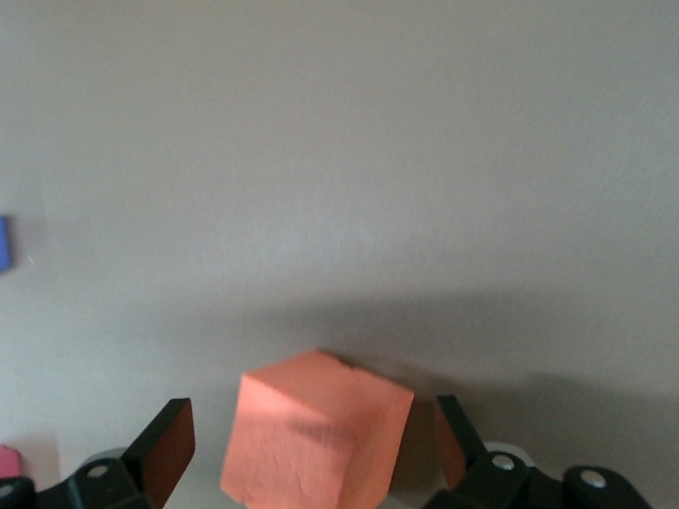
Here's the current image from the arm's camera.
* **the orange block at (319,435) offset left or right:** Right by 0.002 m
